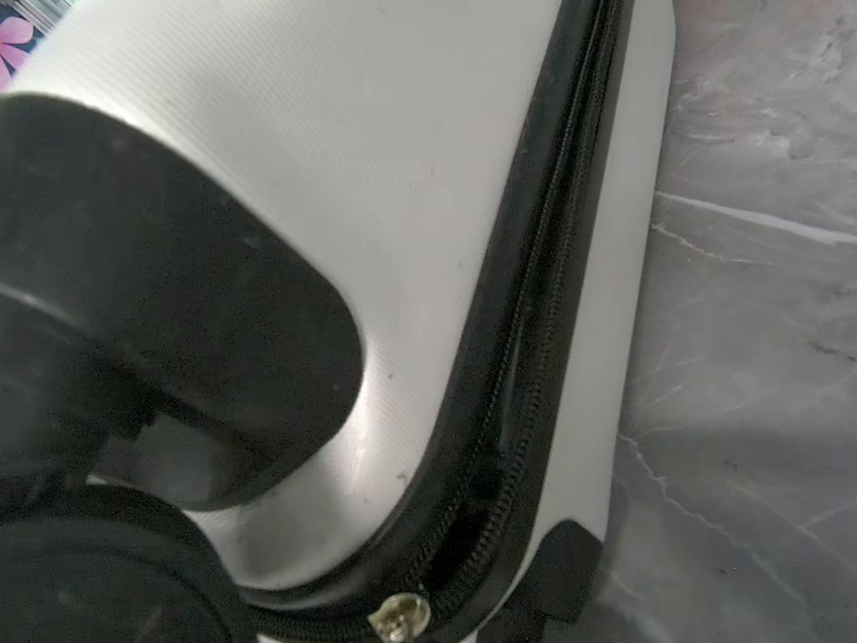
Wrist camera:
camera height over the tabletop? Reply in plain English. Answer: The camera is at 202 mm.
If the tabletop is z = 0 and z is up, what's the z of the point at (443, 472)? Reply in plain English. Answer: Its height is 116 mm.
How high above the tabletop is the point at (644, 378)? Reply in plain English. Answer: It's 0 mm up.
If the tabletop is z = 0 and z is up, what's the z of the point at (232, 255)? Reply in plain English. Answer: Its height is 178 mm.
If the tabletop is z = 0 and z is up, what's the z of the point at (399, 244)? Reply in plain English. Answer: It's 150 mm up.
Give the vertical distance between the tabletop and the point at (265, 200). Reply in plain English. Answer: It's 177 mm up.
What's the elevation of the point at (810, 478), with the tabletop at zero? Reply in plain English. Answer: It's 0 mm up.
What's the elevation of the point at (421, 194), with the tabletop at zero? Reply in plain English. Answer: It's 149 mm up.
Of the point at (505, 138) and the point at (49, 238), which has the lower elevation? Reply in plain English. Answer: It's the point at (505, 138).
